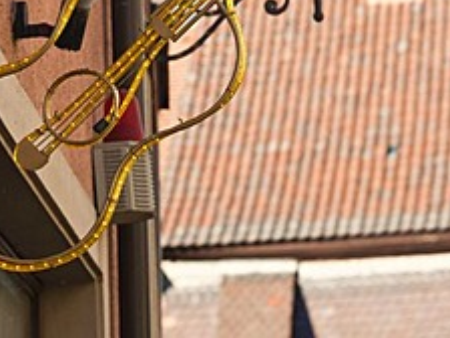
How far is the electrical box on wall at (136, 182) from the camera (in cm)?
948.1
